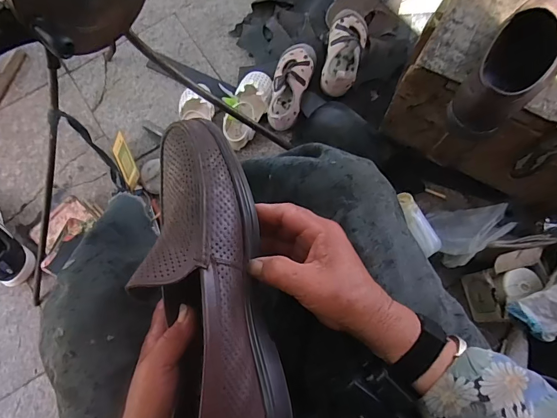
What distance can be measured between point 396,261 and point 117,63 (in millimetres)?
844

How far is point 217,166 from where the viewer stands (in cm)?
30.6

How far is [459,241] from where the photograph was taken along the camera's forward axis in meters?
0.678

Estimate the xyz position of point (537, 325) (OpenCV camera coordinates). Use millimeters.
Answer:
(398, 182, 578)

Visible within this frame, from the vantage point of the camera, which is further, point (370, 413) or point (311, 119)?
point (311, 119)

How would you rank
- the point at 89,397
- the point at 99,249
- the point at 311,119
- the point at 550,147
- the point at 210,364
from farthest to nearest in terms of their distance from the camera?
1. the point at 311,119
2. the point at 550,147
3. the point at 99,249
4. the point at 89,397
5. the point at 210,364

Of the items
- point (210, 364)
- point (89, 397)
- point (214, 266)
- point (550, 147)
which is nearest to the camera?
point (210, 364)

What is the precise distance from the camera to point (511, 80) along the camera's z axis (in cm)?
54.9

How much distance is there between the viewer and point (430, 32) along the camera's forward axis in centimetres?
64.6

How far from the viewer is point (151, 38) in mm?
935

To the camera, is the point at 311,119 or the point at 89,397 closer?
the point at 89,397

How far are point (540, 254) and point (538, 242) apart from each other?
0.029m

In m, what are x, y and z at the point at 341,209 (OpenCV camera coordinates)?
(0.056, 0.002, 0.341)

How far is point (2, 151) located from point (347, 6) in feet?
2.762

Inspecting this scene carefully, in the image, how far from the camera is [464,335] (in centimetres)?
34.1

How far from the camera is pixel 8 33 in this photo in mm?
397

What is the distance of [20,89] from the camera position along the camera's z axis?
883 mm

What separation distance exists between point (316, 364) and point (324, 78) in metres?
0.611

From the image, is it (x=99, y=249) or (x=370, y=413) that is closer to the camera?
(x=370, y=413)

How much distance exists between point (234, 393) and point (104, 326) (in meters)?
0.146

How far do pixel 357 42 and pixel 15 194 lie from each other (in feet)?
2.679

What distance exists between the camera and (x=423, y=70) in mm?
623

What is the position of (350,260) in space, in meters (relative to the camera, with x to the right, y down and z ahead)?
(0.056, 0.041, 0.289)
